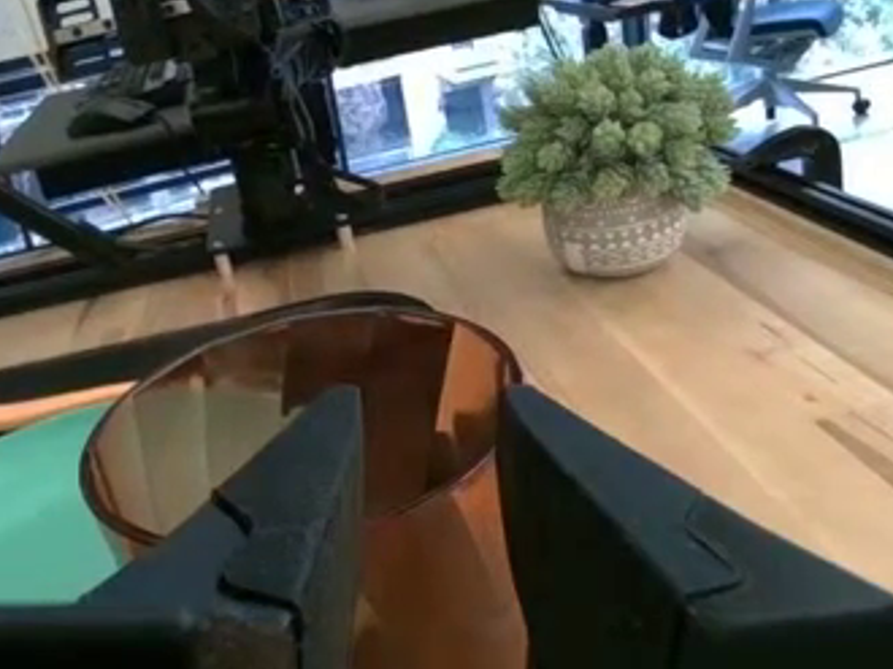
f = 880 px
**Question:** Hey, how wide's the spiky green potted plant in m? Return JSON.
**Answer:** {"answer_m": 0.136}

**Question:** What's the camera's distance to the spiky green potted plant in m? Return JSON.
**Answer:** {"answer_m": 0.543}

